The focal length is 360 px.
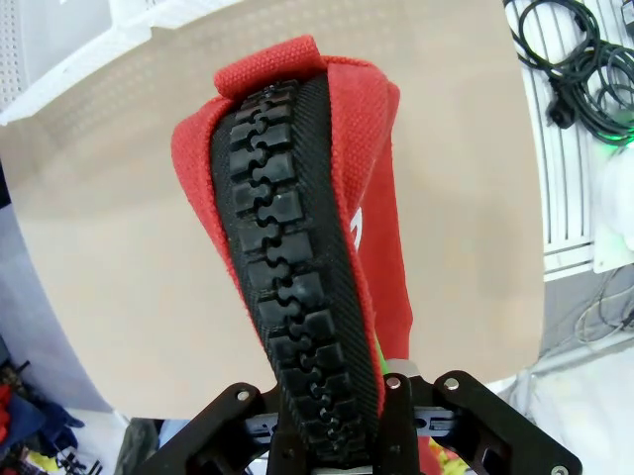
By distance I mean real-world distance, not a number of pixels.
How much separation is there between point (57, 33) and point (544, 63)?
56.6cm

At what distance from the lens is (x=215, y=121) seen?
0.256 feet

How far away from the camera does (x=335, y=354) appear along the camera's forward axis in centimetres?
6.9

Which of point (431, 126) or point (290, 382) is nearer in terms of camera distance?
point (290, 382)

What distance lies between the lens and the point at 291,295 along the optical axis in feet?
0.220

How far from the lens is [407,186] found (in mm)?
301

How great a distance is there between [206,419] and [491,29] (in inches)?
13.14

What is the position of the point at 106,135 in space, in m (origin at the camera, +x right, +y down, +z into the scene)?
(-0.216, -0.110, 0.311)

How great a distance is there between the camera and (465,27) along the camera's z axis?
24.9cm

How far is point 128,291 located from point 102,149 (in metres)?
0.161

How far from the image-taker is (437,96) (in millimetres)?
272

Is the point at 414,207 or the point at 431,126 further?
the point at 414,207

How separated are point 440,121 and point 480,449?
26.1cm

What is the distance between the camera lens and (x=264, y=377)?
38.6cm

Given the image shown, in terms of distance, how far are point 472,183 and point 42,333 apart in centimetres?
239.5

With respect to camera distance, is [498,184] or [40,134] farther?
[40,134]

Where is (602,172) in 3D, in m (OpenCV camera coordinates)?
(0.392, -0.097, 0.378)

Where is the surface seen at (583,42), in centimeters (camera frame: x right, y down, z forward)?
(35.7, -27.0, 33.0)

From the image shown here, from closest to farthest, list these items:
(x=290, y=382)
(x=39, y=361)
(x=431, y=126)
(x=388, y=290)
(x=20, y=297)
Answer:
(x=290, y=382)
(x=388, y=290)
(x=431, y=126)
(x=20, y=297)
(x=39, y=361)

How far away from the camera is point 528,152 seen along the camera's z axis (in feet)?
0.908

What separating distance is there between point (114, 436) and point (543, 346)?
265.9 cm

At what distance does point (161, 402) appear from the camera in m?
0.425

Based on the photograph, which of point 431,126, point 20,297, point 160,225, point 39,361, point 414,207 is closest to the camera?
point 431,126
